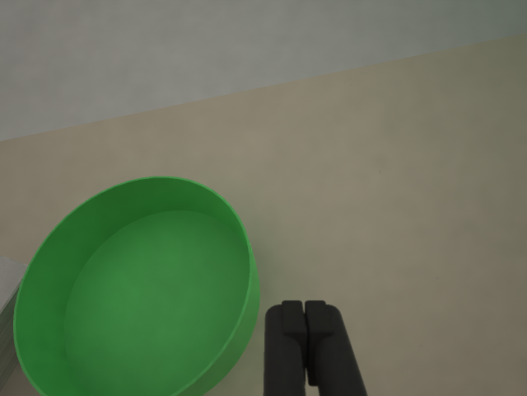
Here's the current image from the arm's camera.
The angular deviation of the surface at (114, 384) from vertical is 90°.
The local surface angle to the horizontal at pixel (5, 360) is 90°.
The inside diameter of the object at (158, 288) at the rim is 12.2 cm.
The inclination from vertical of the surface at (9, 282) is 90°.
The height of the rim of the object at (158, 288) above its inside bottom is 3.7 cm.
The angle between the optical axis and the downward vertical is 33°.
